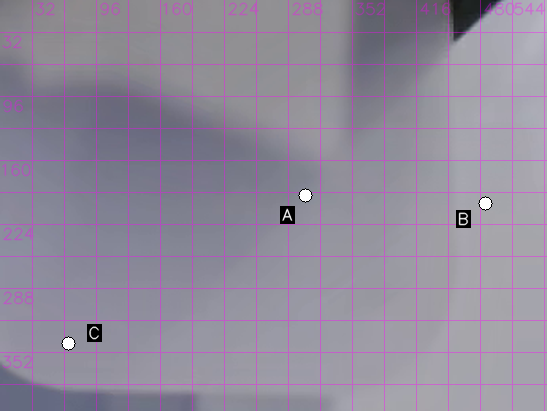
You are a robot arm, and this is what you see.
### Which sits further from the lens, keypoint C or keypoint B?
Keypoint B

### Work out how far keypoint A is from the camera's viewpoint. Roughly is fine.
About 95 mm

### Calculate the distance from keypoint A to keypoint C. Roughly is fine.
About 33 mm

